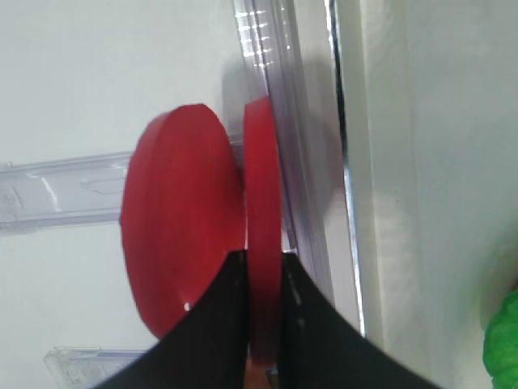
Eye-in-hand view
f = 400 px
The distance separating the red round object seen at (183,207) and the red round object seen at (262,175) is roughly 30 millimetres.
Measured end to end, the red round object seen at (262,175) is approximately 72 millimetres.
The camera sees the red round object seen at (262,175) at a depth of 95 millimetres.
